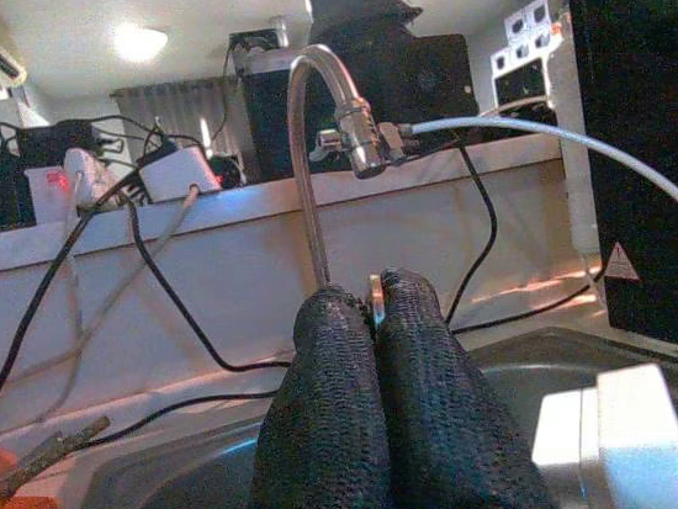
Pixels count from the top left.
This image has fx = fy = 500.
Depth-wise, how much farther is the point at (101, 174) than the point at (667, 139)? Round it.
8 cm

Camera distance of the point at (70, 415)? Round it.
49 cm

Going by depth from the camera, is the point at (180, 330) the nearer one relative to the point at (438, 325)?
No

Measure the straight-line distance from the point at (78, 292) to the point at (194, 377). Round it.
15 cm

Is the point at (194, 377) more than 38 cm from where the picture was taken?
Yes

